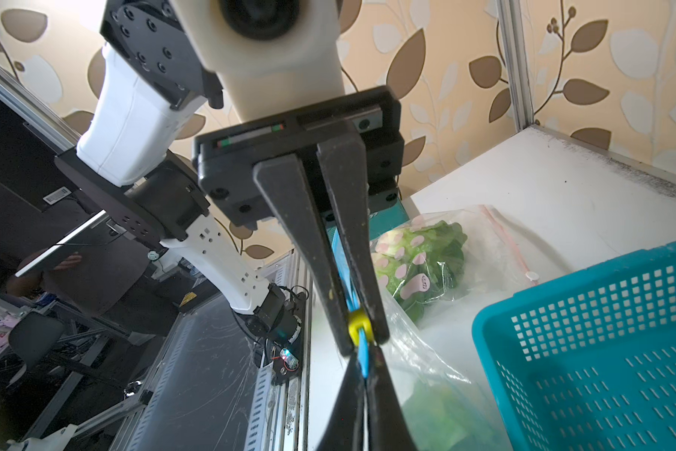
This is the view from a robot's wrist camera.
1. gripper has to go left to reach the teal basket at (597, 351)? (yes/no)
no
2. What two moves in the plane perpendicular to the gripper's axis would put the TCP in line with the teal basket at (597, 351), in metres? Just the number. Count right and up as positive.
[0.289, -0.186]
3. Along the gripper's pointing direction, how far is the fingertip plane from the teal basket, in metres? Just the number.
0.151
